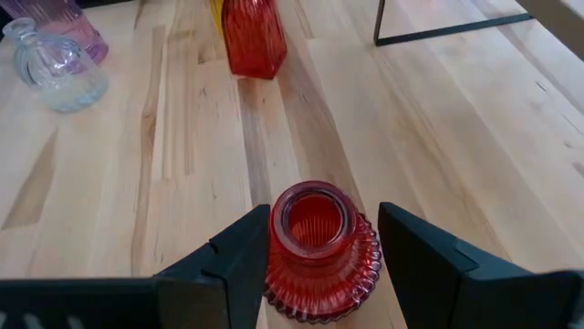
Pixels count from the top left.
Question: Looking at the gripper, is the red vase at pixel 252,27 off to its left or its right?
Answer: My answer: left.

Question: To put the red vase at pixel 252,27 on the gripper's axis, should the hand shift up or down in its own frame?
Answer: It's up in the gripper's frame.

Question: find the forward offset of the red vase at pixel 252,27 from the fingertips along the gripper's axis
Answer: About 21.4cm.

